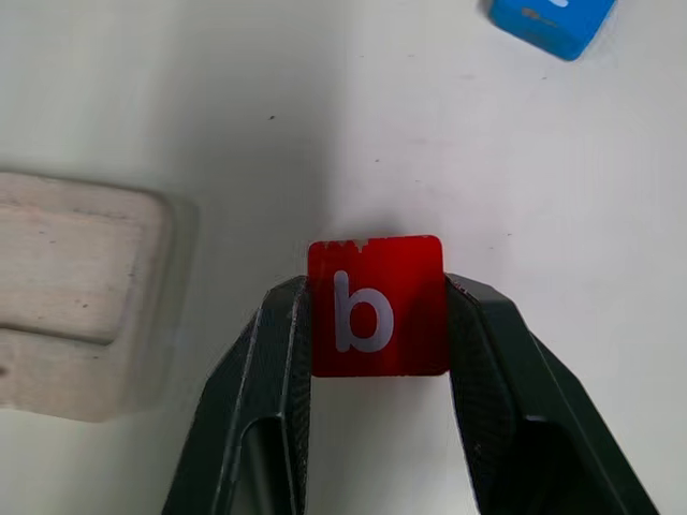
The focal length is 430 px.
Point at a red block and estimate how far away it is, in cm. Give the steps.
Location: (378, 290)
Opposite edges: (375, 240), (381, 375)
Size in the image = √((381 - 375)² + (375 - 240)²) = 135 px
Real size ≈ 3.0 cm
Depth = focal length × real size / size in the image = 430 × 3.0 / 135 = 9.6 cm
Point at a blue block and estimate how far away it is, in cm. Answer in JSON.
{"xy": [561, 27], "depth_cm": 12.6}
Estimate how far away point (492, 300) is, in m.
0.077
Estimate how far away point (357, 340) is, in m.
0.095
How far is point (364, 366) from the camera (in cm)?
9.4
